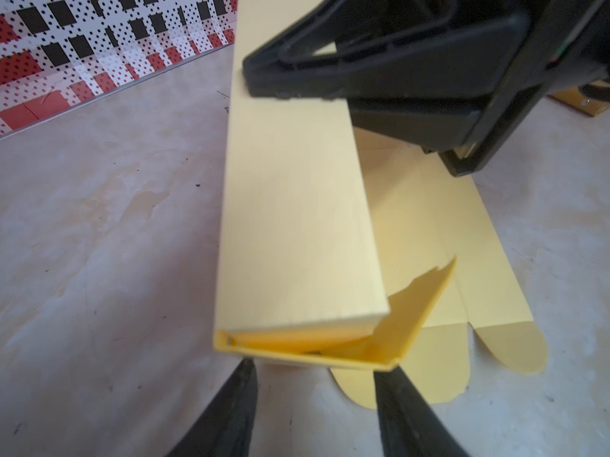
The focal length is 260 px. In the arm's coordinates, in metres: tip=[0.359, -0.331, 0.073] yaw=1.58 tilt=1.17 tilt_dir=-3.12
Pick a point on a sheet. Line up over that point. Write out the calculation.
Sheet: at (294, 221)
Where the gripper would land: (317, 402)
Error right in the image ≈ -0.005 m
Error up in the image ≈ 0.024 m
Image right, in the arm's axes = (cos(yaw), sin(yaw)) = (cos(1.58), sin(1.58)) = (-0.009, 1.000)
Image up, in the arm's axes = (-sin(yaw), cos(yaw)) = (-1.000, -0.009)
Move = error right * image right + error up * image up = -0.005 * (-0.009, 1.000) + 0.024 * (-1.000, -0.009) = (-0.024, -0.005) m
Target = tip + move = (0.359, -0.331) + (-0.024, -0.005) = (0.335, -0.336) m
Length of the move = sqrt((-0.024)^2 + (-0.005)^2) = 0.025 m
Lined up to begin with (within 0.02 m)? 0.025 >= 0.02, so no
